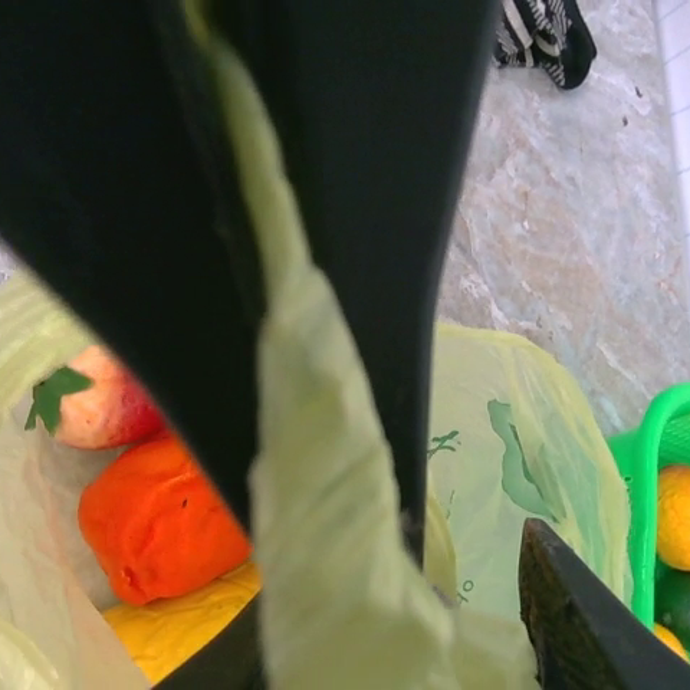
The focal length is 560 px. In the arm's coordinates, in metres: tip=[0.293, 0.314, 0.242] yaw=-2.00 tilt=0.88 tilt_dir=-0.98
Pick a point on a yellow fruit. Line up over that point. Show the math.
Yellow fruit: at (187, 630)
Going straight down, the gripper lands at: (216, 516)
Error right in the image: about -0.003 m
Error up in the image: about -0.048 m
Image right, in the arm's axes = (cos(yaw), sin(yaw)) = (cos(-2.00), sin(-2.00)) = (-0.416, -0.909)
Image up, in the arm's axes = (-sin(yaw), cos(yaw)) = (0.909, -0.416)
Move = error right * image right + error up * image up = -0.003 * (-0.416, -0.909) + (-0.048) * (0.909, -0.416) = (-0.042, 0.023) m
New position = tip + move = (0.293, 0.314) + (-0.042, 0.023) = (0.251, 0.337) m
Length of the move = sqrt((-0.042)^2 + 0.023^2) = 0.048 m
Lined up to begin with (within 0.02 m)? 0.048 >= 0.02, so no
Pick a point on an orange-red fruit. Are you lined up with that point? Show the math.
Orange-red fruit: at (157, 525)
Going straight down, the gripper lands at: (216, 516)
Error right in the image: about -0.023 m
Error up in the image: about -0.004 m
Image right, in the arm's axes = (cos(yaw), sin(yaw)) = (cos(-2.00), sin(-2.00)) = (-0.416, -0.909)
Image up, in the arm's axes = (-sin(yaw), cos(yaw)) = (0.909, -0.416)
Move = error right * image right + error up * image up = -0.023 * (-0.416, -0.909) + (-0.004) * (0.909, -0.416) = (0.006, 0.023) m
New position = tip + move = (0.293, 0.314) + (0.006, 0.023) = (0.299, 0.337) m
Length of the move = sqrt(0.006^2 + 0.023^2) = 0.024 m
Lined up (within 0.02 m)? 0.024 >= 0.02, so no
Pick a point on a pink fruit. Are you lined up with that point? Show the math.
Pink fruit: at (99, 407)
Going straight down, the gripper lands at: (216, 516)
Error right in the image: about -0.048 m
Error up in the image: about 0.044 m
Image right, in the arm's axes = (cos(yaw), sin(yaw)) = (cos(-2.00), sin(-2.00)) = (-0.416, -0.909)
Image up, in the arm's axes = (-sin(yaw), cos(yaw)) = (0.909, -0.416)
Move = error right * image right + error up * image up = -0.048 * (-0.416, -0.909) + 0.044 * (0.909, -0.416) = (0.060, 0.025) m
New position = tip + move = (0.293, 0.314) + (0.060, 0.025) = (0.353, 0.339) m
Length of the move = sqrt(0.060^2 + 0.025^2) = 0.065 m
Lined up (within 0.02 m)? 0.065 >= 0.02, so no
